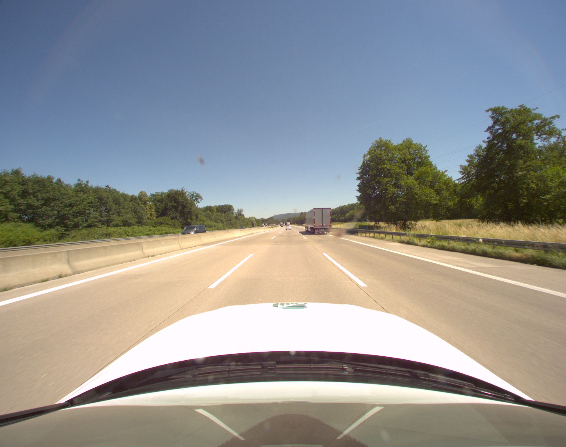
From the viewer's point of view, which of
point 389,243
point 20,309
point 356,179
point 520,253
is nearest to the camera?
point 20,309

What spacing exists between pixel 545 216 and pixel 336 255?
84.3 feet

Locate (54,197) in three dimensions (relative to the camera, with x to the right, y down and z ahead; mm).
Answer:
(-51146, -5349, 46520)

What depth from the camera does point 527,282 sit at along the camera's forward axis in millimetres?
5236

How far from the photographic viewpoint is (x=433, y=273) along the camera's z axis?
6239mm

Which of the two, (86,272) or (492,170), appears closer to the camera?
(86,272)

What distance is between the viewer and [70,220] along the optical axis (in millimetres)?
48327

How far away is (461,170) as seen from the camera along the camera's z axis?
27049mm

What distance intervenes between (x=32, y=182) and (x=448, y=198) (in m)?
77.0

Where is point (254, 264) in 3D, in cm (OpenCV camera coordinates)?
(-129, 162, 827)

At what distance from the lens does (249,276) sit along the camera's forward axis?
21.0 feet

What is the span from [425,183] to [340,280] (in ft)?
85.2

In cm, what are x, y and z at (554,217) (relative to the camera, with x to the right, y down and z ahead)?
(2703, -51, 2142)

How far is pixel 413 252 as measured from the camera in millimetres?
10666

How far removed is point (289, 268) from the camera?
7.32 meters

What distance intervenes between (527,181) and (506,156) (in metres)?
4.62

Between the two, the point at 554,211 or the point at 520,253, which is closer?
the point at 520,253

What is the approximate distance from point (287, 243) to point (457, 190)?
80.0ft

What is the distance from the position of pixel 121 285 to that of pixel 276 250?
808 cm

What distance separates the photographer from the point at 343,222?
5251cm

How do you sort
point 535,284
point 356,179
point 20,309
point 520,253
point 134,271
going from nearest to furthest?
point 20,309 → point 535,284 → point 134,271 → point 520,253 → point 356,179

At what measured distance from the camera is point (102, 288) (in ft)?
17.5

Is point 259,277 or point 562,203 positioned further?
point 562,203
